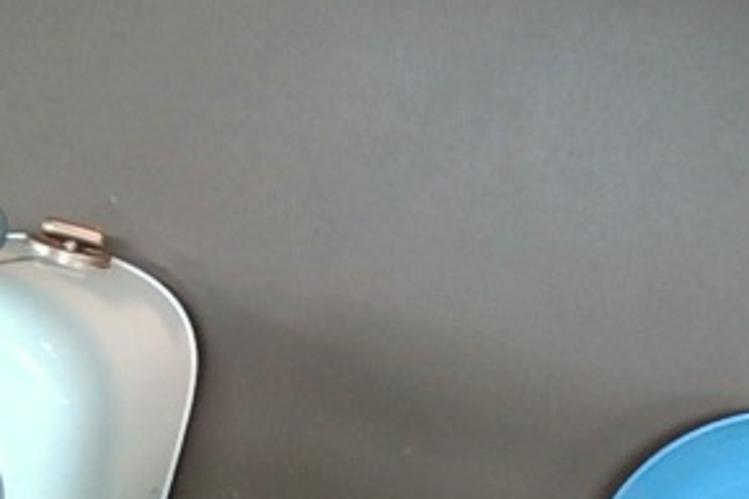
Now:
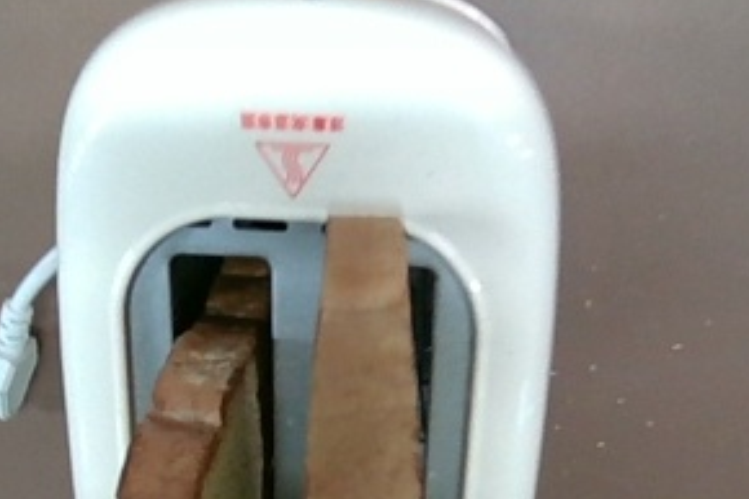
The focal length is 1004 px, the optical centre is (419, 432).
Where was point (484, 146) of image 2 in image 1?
[28, 389]
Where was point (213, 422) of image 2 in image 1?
out of view
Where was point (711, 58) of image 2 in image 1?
[342, 366]
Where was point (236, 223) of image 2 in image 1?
out of view
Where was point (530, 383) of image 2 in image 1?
out of view
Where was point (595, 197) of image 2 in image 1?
[243, 443]
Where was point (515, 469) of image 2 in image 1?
out of view
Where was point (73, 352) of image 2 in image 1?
out of view
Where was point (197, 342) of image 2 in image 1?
out of view
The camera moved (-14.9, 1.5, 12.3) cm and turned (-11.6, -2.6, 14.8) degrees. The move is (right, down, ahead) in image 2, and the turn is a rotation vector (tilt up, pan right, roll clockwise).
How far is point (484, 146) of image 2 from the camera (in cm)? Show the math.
In image 1: (28, 389)
Lens distortion: small
Corrected for the turn = (28, 389) rotated by (11.6, 2.6, -14.8) degrees = (48, 283)
Parallax in x = 48 - 484 = -436 px
Pixels from centre = 48 - 419 = -371 px
Depth = (focal length * move right - pixels from centre * move ahead) / parallax = (1004 * (-14.9) - (-371) * 12.3) / (-436) = (-14959.6 - (-4563.3)) / (-436) = -10396.3 / (-436) = 23.8 cm
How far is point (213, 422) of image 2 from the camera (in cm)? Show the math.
In image 1: out of view, so can't triangulate
Depth: about 22.1 cm
